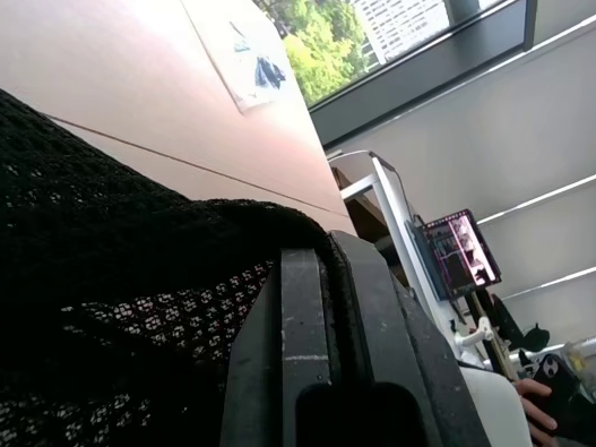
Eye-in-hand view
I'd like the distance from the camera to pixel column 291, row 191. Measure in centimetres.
52.6 centimetres
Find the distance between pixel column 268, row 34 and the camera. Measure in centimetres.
67.8 centimetres
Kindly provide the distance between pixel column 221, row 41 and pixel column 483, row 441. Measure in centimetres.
51.2 centimetres
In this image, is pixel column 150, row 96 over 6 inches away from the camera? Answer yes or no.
Yes
